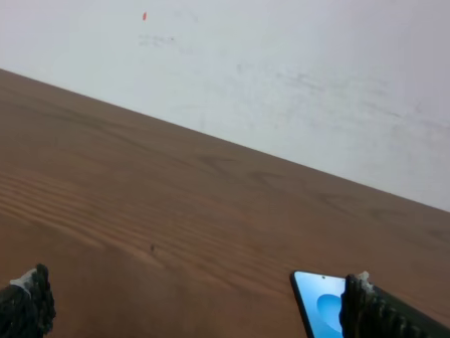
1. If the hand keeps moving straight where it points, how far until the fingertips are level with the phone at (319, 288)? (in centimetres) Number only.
19
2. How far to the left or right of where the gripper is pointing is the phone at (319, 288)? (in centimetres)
13 to the right
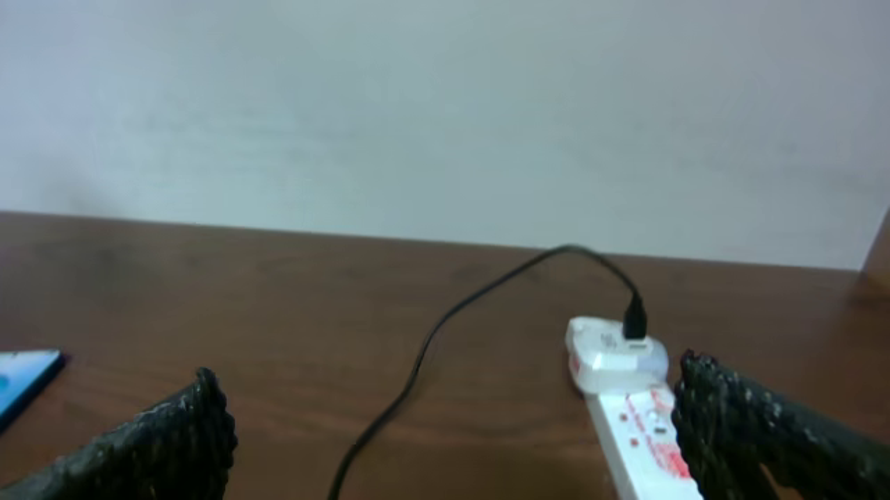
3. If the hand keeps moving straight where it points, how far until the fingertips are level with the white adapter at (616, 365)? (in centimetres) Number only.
19
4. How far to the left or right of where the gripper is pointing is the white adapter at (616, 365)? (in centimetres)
13 to the right
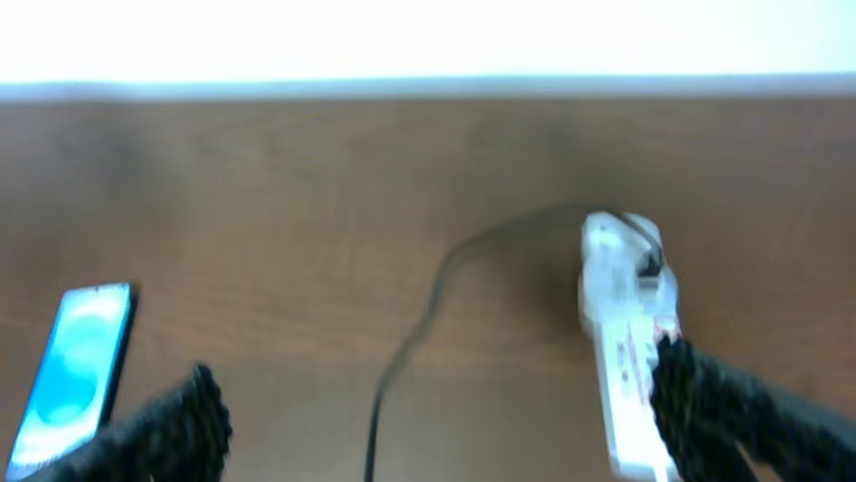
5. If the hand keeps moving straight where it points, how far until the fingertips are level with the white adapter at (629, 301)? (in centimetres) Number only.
21
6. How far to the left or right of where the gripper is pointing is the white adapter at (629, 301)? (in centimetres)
15 to the right
